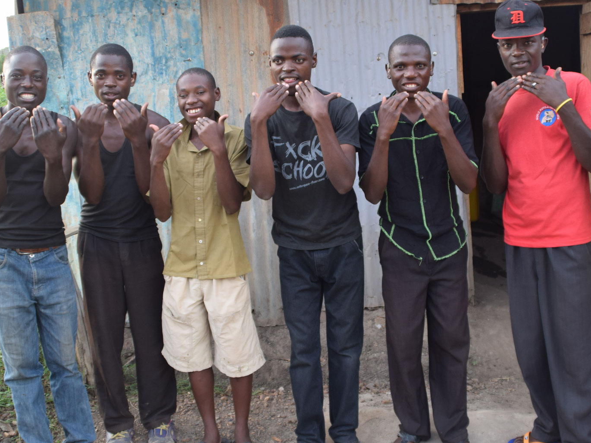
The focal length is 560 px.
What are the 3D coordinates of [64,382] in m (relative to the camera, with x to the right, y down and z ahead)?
(-1.20, 0.84, 2.97)

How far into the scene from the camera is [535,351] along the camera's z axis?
273 cm

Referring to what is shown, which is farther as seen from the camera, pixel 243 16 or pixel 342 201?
pixel 243 16

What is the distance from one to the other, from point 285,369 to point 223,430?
872 mm

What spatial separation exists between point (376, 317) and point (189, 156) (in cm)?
214

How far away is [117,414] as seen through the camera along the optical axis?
126 inches

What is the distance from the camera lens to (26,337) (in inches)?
111

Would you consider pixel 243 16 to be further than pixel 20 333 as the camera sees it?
Yes

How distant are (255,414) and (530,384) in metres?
1.75

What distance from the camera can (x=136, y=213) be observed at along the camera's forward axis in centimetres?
303

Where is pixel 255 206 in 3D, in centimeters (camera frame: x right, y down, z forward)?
(-30, -12, 423)

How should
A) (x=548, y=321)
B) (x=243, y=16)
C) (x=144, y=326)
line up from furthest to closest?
(x=243, y=16)
(x=144, y=326)
(x=548, y=321)

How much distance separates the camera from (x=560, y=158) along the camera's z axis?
8.32 feet

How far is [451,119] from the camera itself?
2.64 metres

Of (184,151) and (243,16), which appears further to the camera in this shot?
(243,16)

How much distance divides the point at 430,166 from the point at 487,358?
2.11 meters

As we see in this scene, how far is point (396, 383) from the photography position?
2.89 metres

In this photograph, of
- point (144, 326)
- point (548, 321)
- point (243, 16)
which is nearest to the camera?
point (548, 321)

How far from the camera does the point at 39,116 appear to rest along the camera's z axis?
2.58 metres

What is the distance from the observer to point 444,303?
274 cm

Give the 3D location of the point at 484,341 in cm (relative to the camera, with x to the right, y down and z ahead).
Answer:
(145, 92, 427)

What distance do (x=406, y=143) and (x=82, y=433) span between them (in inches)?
89.4

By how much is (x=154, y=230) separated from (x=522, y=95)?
204 centimetres
